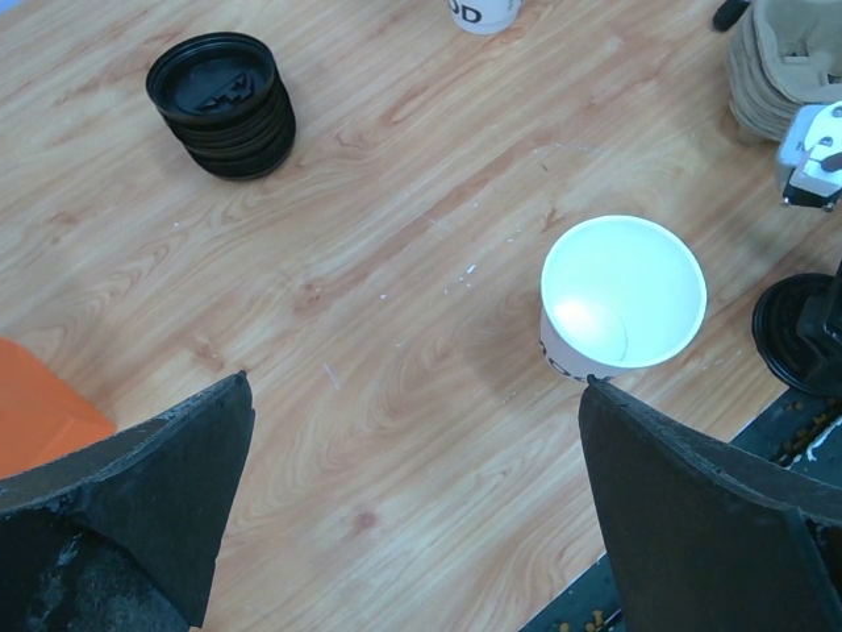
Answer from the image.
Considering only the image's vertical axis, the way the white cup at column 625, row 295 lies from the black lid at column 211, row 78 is down.
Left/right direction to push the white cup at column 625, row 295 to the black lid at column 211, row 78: left.
